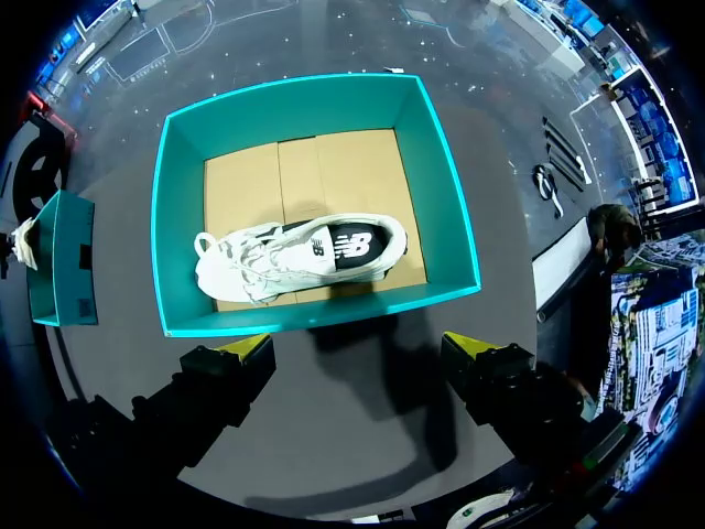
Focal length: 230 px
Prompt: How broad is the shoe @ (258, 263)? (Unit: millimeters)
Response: 74 mm

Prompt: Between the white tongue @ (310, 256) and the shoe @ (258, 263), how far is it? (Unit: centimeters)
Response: 6.6 cm

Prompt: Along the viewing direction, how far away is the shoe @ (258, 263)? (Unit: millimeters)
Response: 262 mm

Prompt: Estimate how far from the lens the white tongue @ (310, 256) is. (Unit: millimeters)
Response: 258 mm

